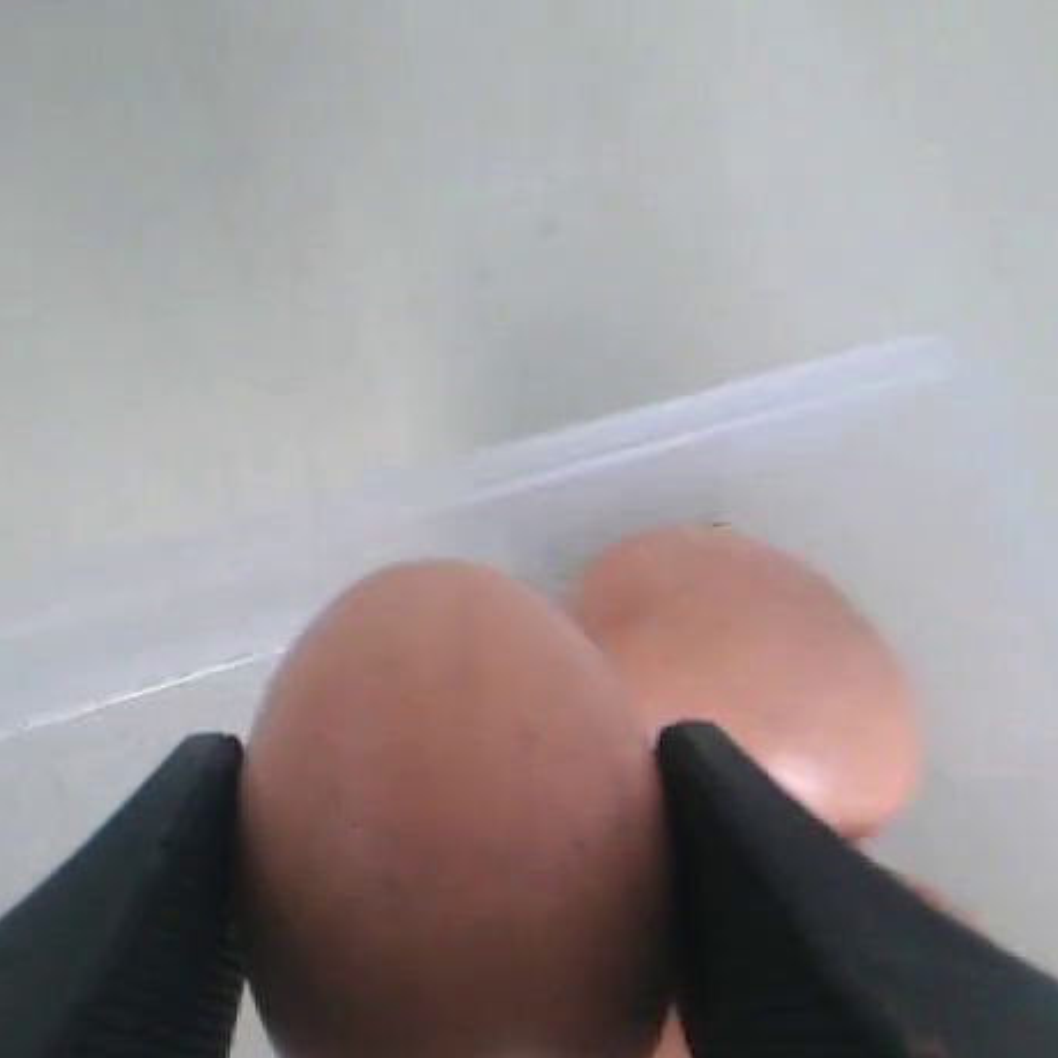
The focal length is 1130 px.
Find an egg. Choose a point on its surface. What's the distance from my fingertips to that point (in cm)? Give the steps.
Where the fingertips would meet: pixel (447, 818), depth ≈ 12.0 cm
Egg: pixel (454, 911), depth ≈ 8.7 cm
Forward = object depth - fingertip depth = 8.7 - 12.0 = -3.3 cm
Right of the fingertips ≈ 0.0 cm
Down from the fingertips ≈ -0.2 cm
Total distance = √(forward² + right² + down²) = √((-3.3)² + 0.0² + (-0.2)²) = 3.3 cm
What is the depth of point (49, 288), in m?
0.209
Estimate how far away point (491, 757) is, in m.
0.092
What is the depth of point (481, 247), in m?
0.227
